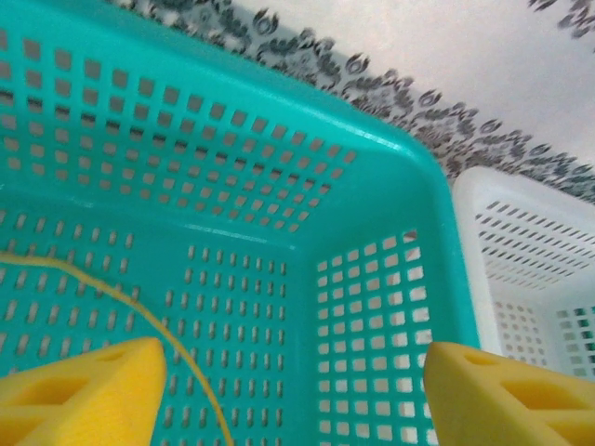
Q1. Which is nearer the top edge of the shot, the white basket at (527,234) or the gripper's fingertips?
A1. The white basket at (527,234)

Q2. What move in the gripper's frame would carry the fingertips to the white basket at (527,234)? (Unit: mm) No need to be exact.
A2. Right: 177 mm, down: 54 mm, forward: 176 mm

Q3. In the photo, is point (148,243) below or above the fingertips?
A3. Above

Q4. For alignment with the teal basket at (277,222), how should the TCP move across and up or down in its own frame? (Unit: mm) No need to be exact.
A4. Left: 11 mm, down: 30 mm

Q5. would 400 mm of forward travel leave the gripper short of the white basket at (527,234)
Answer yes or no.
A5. No

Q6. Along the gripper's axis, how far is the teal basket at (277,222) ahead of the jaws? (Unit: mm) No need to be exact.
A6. 144 mm

